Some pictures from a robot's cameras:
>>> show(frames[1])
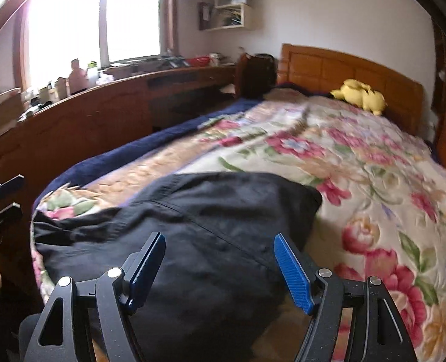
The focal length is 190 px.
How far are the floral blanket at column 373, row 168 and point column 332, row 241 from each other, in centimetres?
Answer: 41.6 cm.
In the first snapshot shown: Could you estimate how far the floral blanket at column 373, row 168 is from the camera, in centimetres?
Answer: 50.1 cm.
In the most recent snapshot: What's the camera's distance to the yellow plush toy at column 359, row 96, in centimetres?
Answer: 104.8 cm.
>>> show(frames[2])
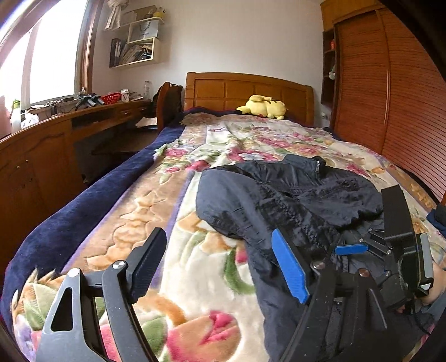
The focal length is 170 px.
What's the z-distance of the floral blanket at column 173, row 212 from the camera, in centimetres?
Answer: 34.1 cm.
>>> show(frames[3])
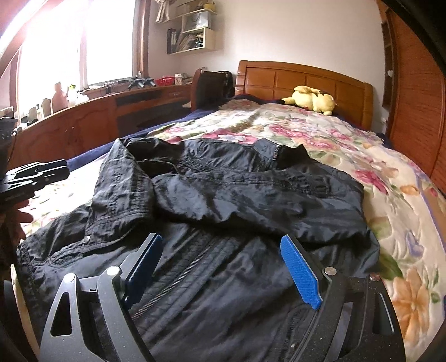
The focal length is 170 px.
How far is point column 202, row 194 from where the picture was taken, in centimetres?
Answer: 28.3 cm.
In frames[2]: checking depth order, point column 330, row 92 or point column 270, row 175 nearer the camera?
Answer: Point column 270, row 175.
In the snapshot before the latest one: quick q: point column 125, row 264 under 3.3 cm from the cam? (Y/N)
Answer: N.
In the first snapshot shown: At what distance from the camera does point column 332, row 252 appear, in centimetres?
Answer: 27.0 cm.
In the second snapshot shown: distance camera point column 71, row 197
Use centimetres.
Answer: 69.1 cm.
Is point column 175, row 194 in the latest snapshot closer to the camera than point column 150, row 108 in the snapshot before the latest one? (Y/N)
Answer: Y.
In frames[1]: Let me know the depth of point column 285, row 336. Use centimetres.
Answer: 16.5 cm.
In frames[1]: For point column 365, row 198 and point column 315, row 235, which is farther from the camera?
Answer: Point column 365, row 198.
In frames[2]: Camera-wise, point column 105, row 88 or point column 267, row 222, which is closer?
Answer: Point column 267, row 222.
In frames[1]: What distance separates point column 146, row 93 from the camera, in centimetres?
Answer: 104.6 cm.
